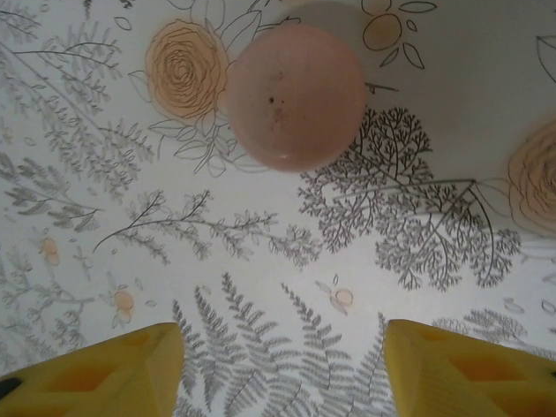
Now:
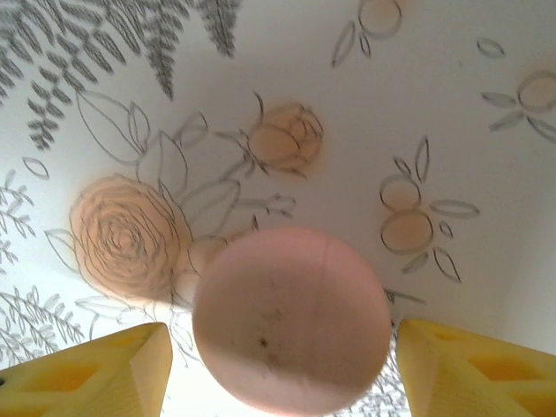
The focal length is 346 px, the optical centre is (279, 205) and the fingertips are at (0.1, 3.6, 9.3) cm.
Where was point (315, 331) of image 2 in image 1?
[305, 85]
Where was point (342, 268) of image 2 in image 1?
[325, 41]
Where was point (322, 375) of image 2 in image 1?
[311, 119]
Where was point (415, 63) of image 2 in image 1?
out of view
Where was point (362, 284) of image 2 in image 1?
[339, 54]
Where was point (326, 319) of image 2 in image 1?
[313, 74]
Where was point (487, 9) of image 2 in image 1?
out of view
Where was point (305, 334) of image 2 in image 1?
[298, 88]
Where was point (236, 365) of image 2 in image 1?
[254, 123]
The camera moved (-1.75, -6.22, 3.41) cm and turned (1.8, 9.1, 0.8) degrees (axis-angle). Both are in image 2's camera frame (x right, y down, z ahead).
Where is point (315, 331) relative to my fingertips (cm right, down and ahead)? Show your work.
Match in image 1: (305, 85)
Lens distortion: small
With the camera's turn undone = (305, 85) rotated by (-1.8, -9.1, -0.8) degrees = (248, 97)
Disparity in y = 97 - 331 = -234 px
Pixels from centre = 97 - 205 = -108 px
Depth = (focal length * move down - pixels from centre * move ahead) / disparity = (346 * (-6.22) - (-108) * 3.41) / (-234) = (-2152.12 - (-368.28)) / (-234) = -1783.84 / (-234) = 7.6 cm
Right of the camera = (x - centre x) * depth / focal length = (315 - 279) * 7.6 / 346 = 0.8 cm
Down from the camera = (y - centre y) * depth / focal length = (331 - 205) * 7.6 / 346 = 2.8 cm
Offset = (right, down, depth) - fingertips = (0.8, 2.8, 7.6) - (0.1, 3.6, 9.3) = (0.7, -0.8, -1.7) cm
Between the fingers? maybe
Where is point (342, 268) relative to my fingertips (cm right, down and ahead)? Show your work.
Match in image 1: (325, 41)
Lens distortion: small
With the camera's turn undone = (325, 41) rotated by (-1.8, -9.1, -0.8) degrees = (267, 55)
Disparity in y = 55 - 268 = -213 px
Pixels from centre = 55 - 205 = -150 px
Depth = (focal length * move down - pixels from centre * move ahead) / disparity = (346 * (-6.22) - (-150) * 3.41) / (-213) = (-2152.12 - (-511.5)) / (-213) = -1640.62 / (-213) = 7.7 cm
Right of the camera = (x - centre x) * depth / focal length = (342 - 279) * 7.7 / 346 = 1.4 cm
Down from the camera = (y - centre y) * depth / focal length = (268 - 205) * 7.7 / 346 = 1.4 cm
Offset = (right, down, depth) - fingertips = (1.4, 1.4, 7.7) - (0.1, 3.6, 9.3) = (1.3, -2.2, -1.6) cm
Between the fingers? no
